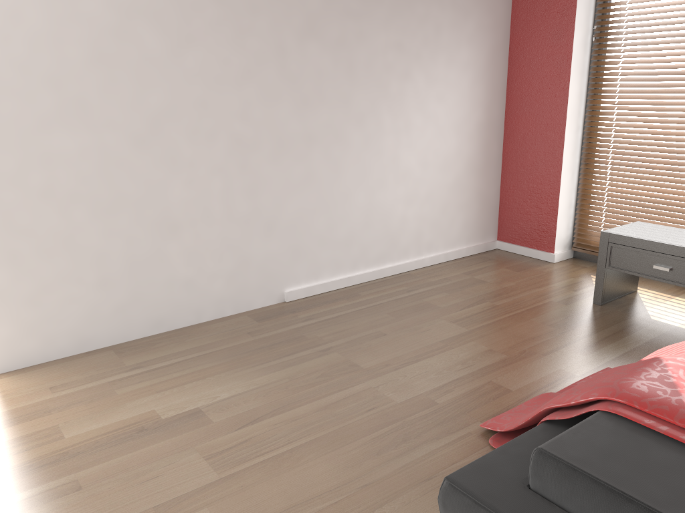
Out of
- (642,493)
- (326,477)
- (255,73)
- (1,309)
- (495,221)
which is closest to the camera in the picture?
(642,493)

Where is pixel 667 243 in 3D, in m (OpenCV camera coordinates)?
(1.64, -0.07, 2.99)

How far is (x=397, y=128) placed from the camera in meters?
3.69

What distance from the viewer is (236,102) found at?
3.01m

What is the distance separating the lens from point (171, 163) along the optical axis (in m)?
2.88

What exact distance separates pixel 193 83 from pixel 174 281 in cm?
98

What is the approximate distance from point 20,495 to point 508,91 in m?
3.76

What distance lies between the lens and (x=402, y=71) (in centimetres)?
362

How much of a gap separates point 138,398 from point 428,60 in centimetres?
263

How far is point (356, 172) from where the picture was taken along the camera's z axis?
3.58 metres

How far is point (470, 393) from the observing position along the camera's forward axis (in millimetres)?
2400

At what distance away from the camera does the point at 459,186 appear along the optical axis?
163 inches

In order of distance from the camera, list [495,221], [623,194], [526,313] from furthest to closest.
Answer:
[495,221] > [623,194] > [526,313]

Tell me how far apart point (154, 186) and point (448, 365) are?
1.62m

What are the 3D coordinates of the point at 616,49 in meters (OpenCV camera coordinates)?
(1.73, -1.31, 3.75)

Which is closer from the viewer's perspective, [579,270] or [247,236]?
[247,236]

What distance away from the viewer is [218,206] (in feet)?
10.1

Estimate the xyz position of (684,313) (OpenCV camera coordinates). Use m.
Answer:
(1.85, 0.31, 3.21)

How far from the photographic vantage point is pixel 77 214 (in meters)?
2.67

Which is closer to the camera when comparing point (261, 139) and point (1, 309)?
point (1, 309)

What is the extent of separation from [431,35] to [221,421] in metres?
2.69

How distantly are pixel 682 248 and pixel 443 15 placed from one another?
1.98 m

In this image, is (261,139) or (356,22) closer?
(261,139)
